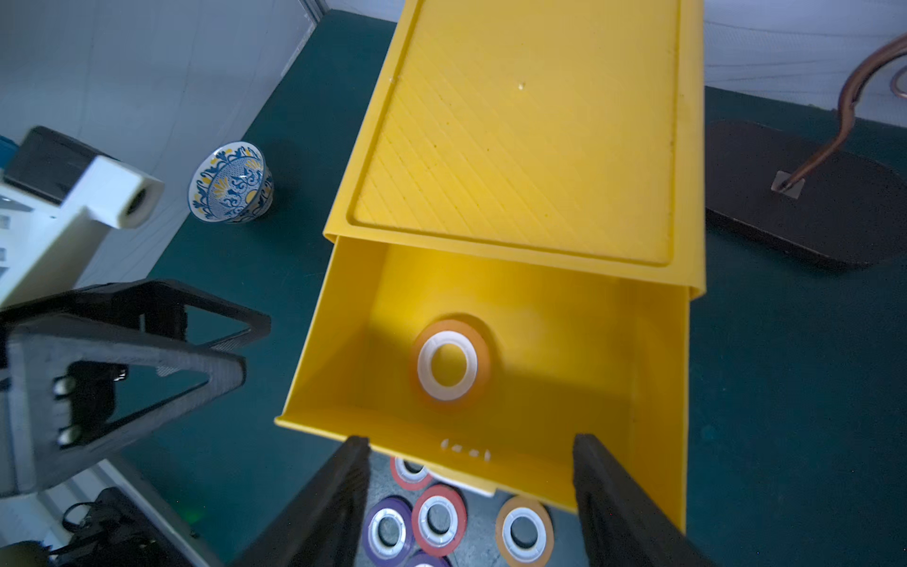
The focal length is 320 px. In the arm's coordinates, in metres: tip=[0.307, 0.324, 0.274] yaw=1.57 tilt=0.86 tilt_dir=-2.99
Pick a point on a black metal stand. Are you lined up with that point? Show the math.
Black metal stand: pixel (795, 196)
Where the gripper would land if lowered vertically: (506, 429)
Gap right in the image: about 0.313 m
Gap up in the image: about 0.213 m
Image right, in the arm's axes = (cos(yaw), sin(yaw)) = (cos(1.57), sin(1.57)) = (0.001, 1.000)
Image up, in the arm's axes = (-sin(yaw), cos(yaw)) = (-1.000, 0.001)
Move = gap right * image right + gap up * image up = 0.313 * (0.001, 1.000) + 0.213 * (-1.000, 0.001) = (-0.213, 0.313) m
New position = tip + move = (0.307, 0.324) + (-0.213, 0.313) = (0.094, 0.637) m
Length of the move = sqrt((-0.213)^2 + 0.313^2) = 0.379 m
Lined up (within 0.02 m)? 0.379 >= 0.02, so no
